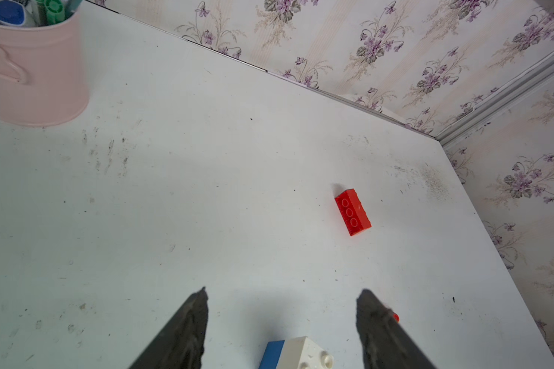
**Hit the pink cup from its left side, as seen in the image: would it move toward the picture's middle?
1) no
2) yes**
2)

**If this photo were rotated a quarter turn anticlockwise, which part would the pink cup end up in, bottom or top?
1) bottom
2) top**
1)

